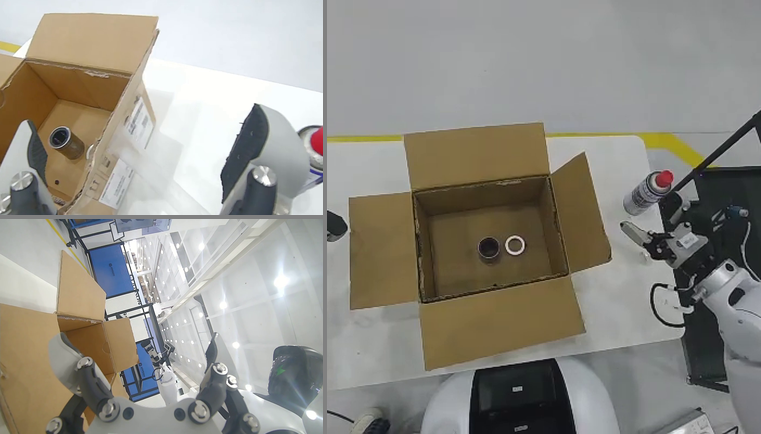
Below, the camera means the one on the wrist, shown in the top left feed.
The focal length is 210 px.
How far into the scene is the box at <91, 40>, counting from the camera? Answer in millimeters.

415 millimetres

Does the width of the dark can at <68, 143> exceed 20 millimetres? Answer yes or no.

Yes

What's the distance from my viewpoint to the dark can at <68, 143>? Answer in millimeters.

426 millimetres

Please, the length of the dark can at <68, 143>? Answer in millimeters.

82 millimetres

